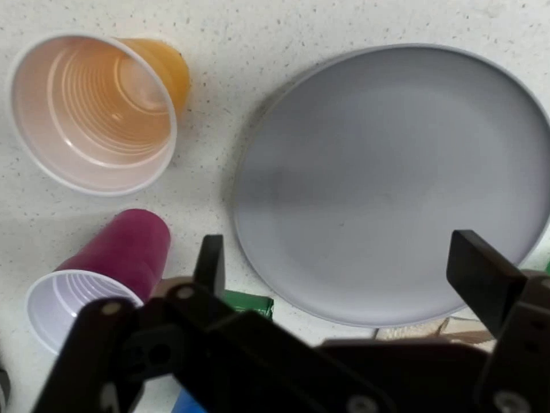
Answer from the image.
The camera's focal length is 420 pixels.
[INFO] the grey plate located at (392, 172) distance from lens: 356 mm.
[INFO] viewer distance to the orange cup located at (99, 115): 278 mm.
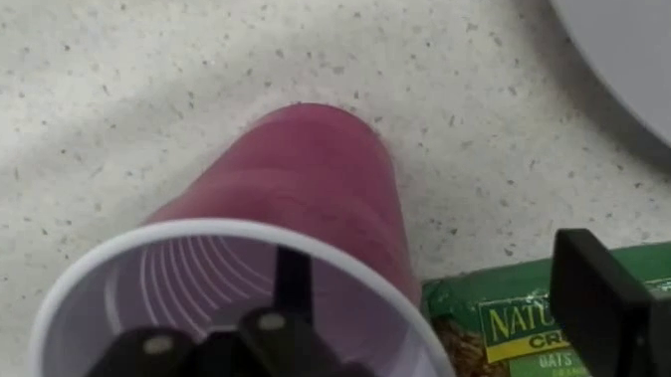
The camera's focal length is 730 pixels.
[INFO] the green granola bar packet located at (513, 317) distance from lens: 254 mm.
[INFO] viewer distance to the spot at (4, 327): 299 mm.
